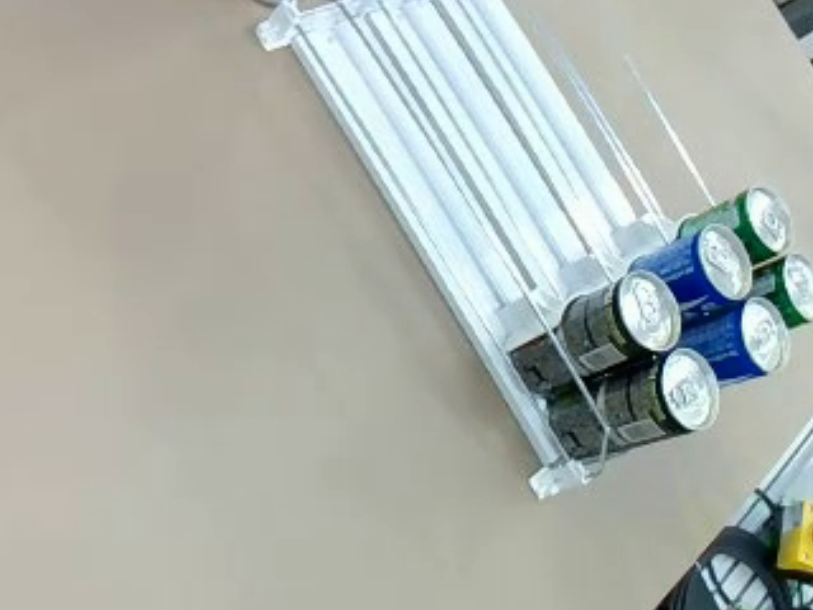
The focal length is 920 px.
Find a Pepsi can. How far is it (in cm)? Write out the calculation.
Pixel: (705, 268)
Edges: (679, 237), (715, 310)
Size in the image = √((715 - 679)² + (310 - 237)²) = 81 px
Actual size ≈ 5.3 cm
Depth = focal length · actual size / size in the image = 920 · 5.3 / 81 = 60.2 cm
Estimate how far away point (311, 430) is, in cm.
55.1
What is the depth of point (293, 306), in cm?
56.5
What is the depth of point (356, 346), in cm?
58.1
